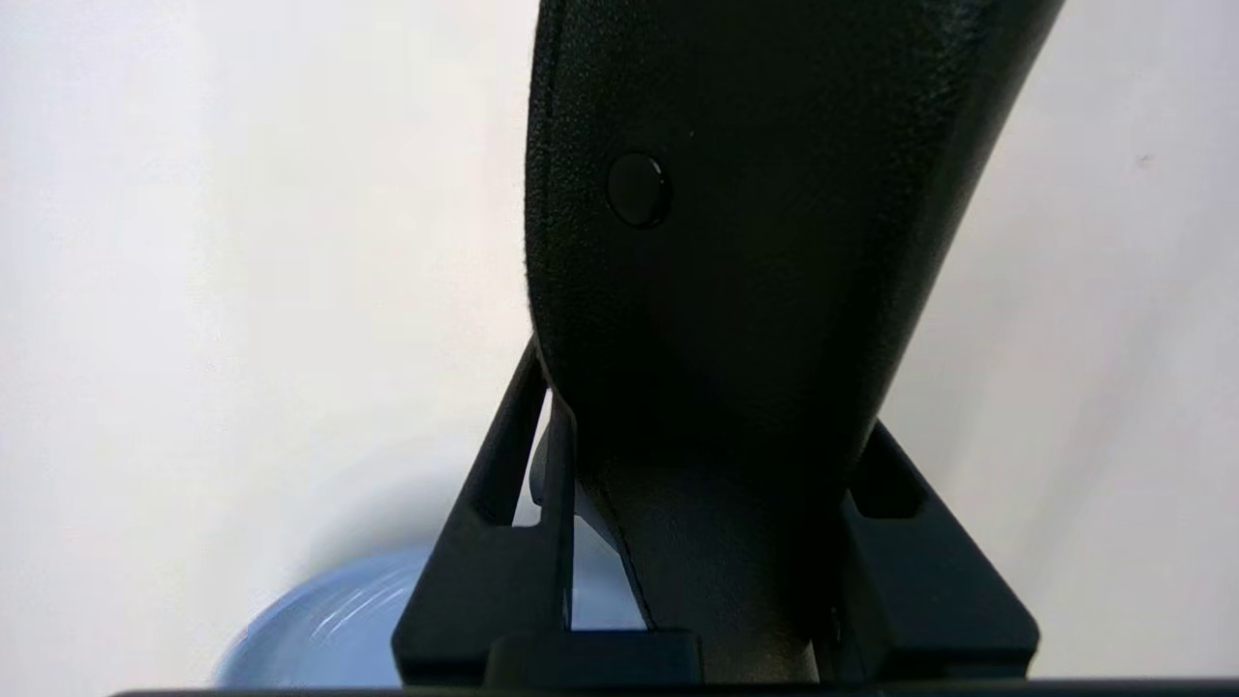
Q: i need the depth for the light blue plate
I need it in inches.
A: 8.2
